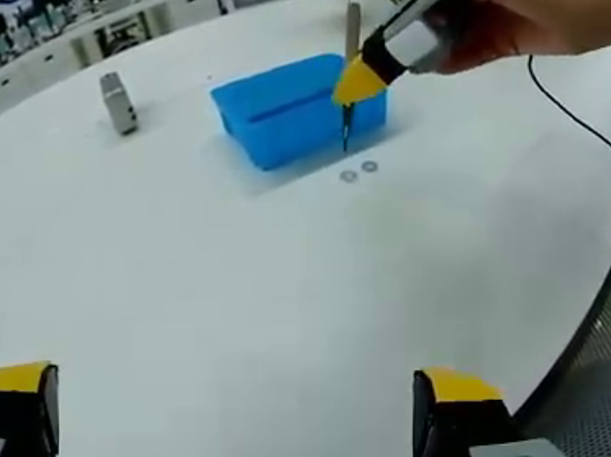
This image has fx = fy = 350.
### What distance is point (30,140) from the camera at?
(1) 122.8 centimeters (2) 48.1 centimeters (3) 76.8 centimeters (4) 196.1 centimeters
2

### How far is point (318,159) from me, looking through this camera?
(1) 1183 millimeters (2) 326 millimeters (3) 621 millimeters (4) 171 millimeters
2

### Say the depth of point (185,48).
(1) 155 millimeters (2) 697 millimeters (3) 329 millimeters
2

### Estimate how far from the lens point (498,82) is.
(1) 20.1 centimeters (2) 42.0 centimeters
2

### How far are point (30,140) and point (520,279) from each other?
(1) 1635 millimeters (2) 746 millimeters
2

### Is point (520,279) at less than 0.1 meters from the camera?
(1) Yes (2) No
2

